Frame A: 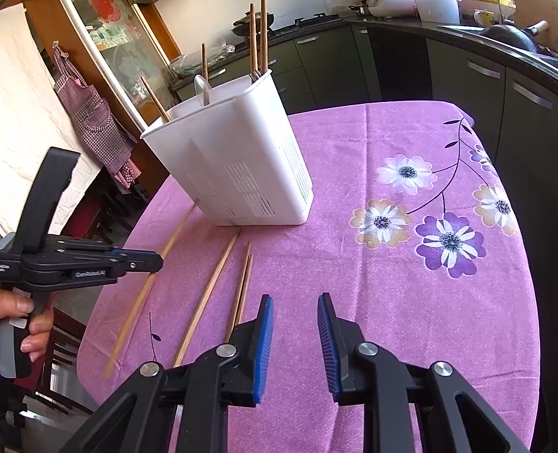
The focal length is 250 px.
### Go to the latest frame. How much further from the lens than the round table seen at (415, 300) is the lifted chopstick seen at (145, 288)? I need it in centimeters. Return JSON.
{"estimate_cm": 13.4}

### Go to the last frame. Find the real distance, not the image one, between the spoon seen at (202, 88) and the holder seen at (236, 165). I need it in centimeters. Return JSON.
{"estimate_cm": 9.2}

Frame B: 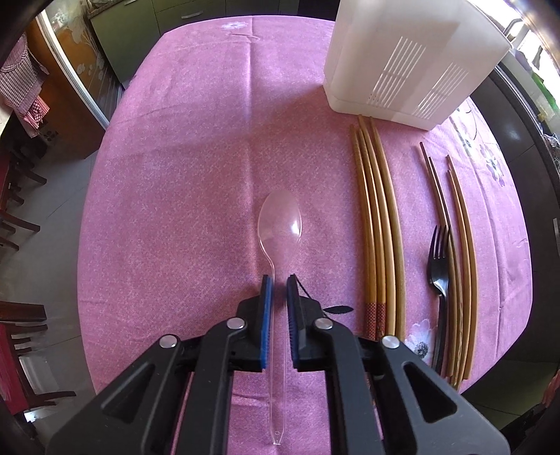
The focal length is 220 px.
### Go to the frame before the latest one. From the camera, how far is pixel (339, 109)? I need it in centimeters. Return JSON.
{"estimate_cm": 43.0}

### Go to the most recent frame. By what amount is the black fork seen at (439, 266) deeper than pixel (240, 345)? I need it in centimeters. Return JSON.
{"estimate_cm": 6.8}

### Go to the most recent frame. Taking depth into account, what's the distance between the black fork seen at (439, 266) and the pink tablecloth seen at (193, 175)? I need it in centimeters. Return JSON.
{"estimate_cm": 20.7}

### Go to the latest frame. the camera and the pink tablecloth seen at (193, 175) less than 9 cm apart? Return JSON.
{"estimate": false}

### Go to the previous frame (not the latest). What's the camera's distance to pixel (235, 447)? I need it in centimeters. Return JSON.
{"estimate_cm": 14.5}

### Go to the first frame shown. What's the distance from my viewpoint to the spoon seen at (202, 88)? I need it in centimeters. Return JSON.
{"estimate_cm": 21.6}

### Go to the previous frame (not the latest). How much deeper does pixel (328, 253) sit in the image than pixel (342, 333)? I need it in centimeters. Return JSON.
{"estimate_cm": 15.2}

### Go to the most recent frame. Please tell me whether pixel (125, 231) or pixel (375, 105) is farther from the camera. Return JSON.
{"estimate": "pixel (375, 105)"}

